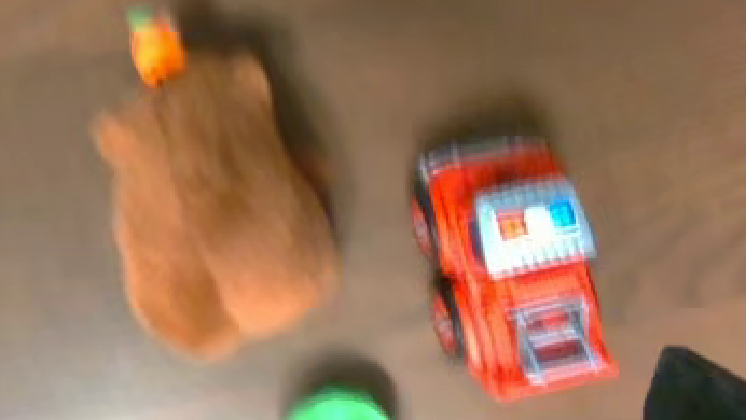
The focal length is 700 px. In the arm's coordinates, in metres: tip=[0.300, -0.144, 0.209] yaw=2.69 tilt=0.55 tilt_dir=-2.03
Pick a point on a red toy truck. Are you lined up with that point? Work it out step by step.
Red toy truck: pixel (503, 229)
Spot straight below the gripper: (300, 289)
Error right in the image: about 0.071 m
Error up in the image: about 0.022 m
Image right, in the arm's axes = (cos(yaw), sin(yaw)) = (cos(2.69), sin(2.69)) = (-0.900, 0.436)
Image up, in the arm's axes = (-sin(yaw), cos(yaw)) = (-0.436, -0.900)
Move = error right * image right + error up * image up = 0.071 * (-0.900, 0.436) + 0.022 * (-0.436, -0.900) = (-0.073, 0.011) m
New position = tip + move = (0.300, -0.144) + (-0.073, 0.011) = (0.227, -0.133) m
Distance to move = sqrt((-0.073)^2 + 0.011^2) = 0.074 m
Lined up (within 0.02 m)? 0.074 >= 0.02, so no
